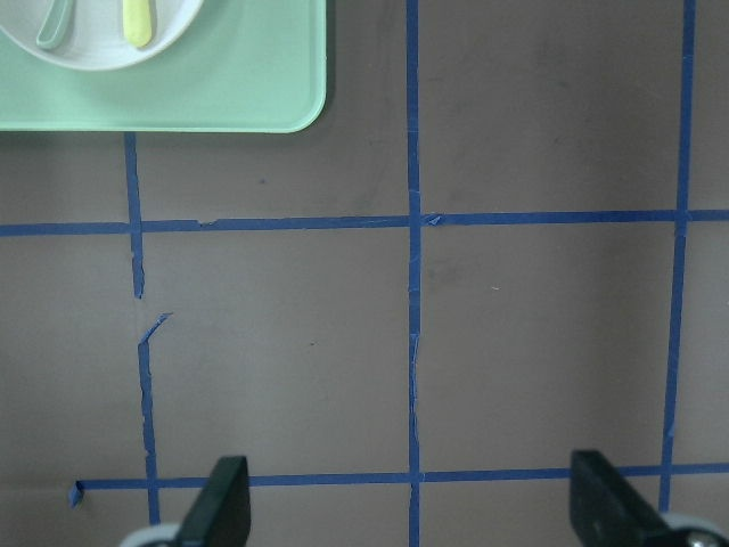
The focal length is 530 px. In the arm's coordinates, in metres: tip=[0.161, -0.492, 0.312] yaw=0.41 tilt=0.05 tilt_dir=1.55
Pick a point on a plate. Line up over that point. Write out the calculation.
Plate: at (95, 45)
Spot straight below the gripper: (376, 319)
Error right in the image ≈ -0.231 m
Error up in the image ≈ 0.239 m
Image right, in the arm's axes = (cos(yaw), sin(yaw)) = (cos(0.41), sin(0.41)) = (0.917, 0.399)
Image up, in the arm's axes = (-sin(yaw), cos(yaw)) = (-0.399, 0.917)
Move = error right × image right + error up × image up = -0.231 × (0.917, 0.399) + 0.239 × (-0.399, 0.917) = (-0.307, 0.127) m
Goal = tip + move = (0.161, -0.492) + (-0.307, 0.127) = (-0.146, -0.365) m
Length of the move = √((-0.307)² + 0.127²) = 0.332 m
Lined up already (within 0.02 m)? 0.332 ≥ 0.02, so no
